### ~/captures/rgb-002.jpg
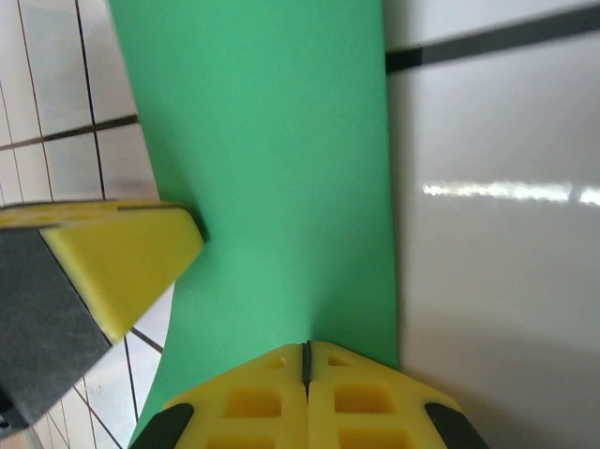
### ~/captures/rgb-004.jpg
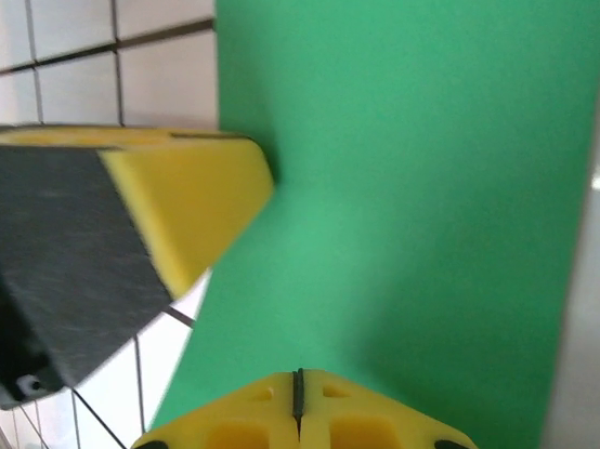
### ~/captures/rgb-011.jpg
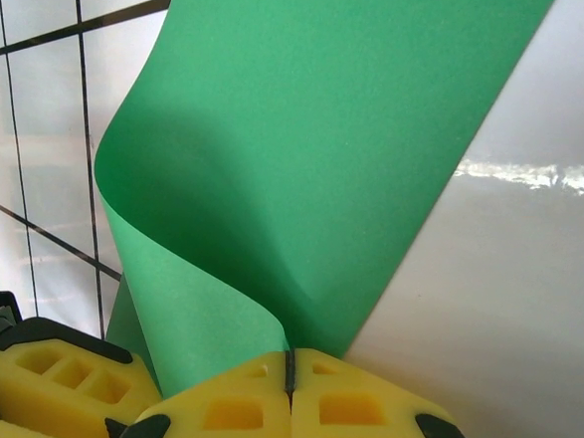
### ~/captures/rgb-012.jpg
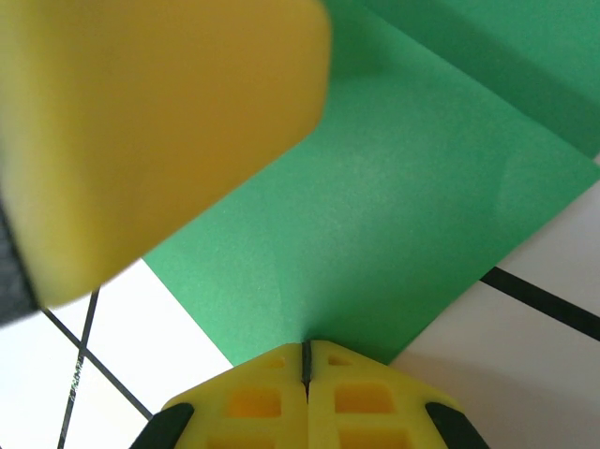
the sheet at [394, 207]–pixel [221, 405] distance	5.2 centimeters
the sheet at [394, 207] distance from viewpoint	8.0 centimeters
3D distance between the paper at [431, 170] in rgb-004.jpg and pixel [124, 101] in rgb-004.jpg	13.1 centimeters
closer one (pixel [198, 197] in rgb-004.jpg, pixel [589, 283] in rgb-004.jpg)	Pixel [589, 283] in rgb-004.jpg
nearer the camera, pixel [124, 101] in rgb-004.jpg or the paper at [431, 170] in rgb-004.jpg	The paper at [431, 170] in rgb-004.jpg
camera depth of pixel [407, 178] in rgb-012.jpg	7.7 centimeters
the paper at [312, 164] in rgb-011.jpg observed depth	8.8 centimeters
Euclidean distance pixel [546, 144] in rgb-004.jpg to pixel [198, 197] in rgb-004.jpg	6.8 centimeters
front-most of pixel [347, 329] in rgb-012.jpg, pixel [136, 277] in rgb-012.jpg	Pixel [347, 329] in rgb-012.jpg
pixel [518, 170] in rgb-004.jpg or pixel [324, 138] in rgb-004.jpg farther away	Pixel [324, 138] in rgb-004.jpg
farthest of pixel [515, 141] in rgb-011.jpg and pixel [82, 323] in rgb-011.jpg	Pixel [82, 323] in rgb-011.jpg
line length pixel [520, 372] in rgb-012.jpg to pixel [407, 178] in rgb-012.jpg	4.5 centimeters
